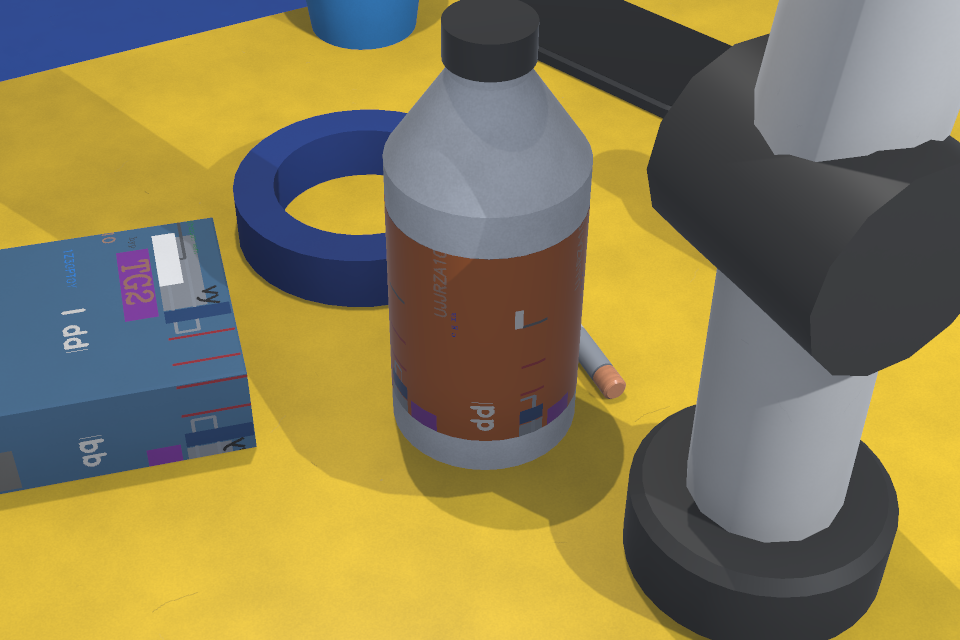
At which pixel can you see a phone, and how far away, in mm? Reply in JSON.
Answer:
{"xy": [623, 49], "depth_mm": 725}

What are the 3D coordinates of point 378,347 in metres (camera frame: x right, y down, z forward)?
(-0.040, 0.011, 0.567)

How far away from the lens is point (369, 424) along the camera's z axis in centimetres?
53.5

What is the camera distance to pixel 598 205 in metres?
0.639

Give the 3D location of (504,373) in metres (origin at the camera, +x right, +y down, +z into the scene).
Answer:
(0.008, 0.018, 0.487)

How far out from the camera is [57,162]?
0.660 m

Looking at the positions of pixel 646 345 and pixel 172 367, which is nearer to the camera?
pixel 172 367

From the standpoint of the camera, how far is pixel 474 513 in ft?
1.648

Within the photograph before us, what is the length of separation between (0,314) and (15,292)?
0.013m

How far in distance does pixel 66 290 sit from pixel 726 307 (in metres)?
0.256

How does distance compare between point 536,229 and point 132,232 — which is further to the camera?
point 132,232

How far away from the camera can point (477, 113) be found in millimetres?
439

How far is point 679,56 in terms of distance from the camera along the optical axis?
72.0 cm

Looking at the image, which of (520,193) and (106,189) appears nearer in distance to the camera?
(520,193)

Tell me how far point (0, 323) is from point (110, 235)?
6.0cm

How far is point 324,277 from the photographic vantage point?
1.892 ft

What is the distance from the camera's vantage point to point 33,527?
1.626 feet

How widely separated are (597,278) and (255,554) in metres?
0.195
